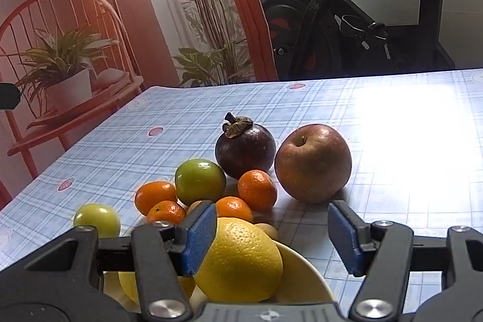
The camera depth at the large round red apple is 27.7 cm.
The large round red apple is approximately 6.4 cm in width.
The camera is separated from the yellow citrus fruit near <242, 266> by 19.9 cm.
